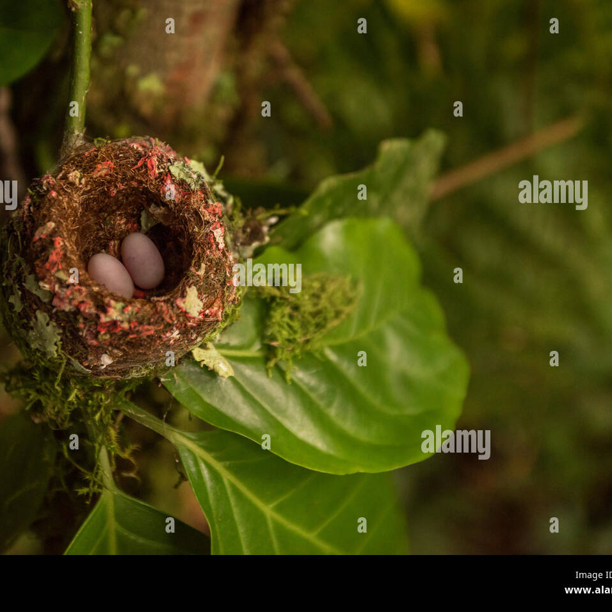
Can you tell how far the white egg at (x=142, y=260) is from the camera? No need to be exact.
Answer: 6 in
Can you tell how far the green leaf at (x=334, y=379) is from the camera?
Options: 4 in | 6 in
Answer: 6 in
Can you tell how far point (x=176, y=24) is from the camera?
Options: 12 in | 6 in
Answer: 6 in
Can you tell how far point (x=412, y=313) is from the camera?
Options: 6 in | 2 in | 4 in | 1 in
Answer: 6 in
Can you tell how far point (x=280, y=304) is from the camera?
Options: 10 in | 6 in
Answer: 6 in
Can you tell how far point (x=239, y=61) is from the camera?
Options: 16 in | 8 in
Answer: 8 in
